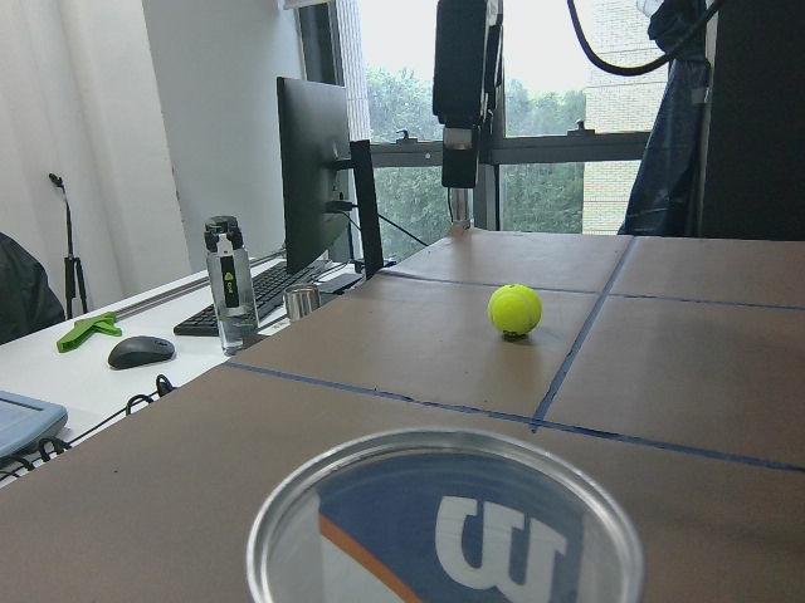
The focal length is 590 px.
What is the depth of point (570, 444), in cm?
51.5
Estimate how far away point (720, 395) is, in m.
0.58
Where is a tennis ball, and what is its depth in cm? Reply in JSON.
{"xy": [516, 304], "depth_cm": 73.0}
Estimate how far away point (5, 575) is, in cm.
40.6
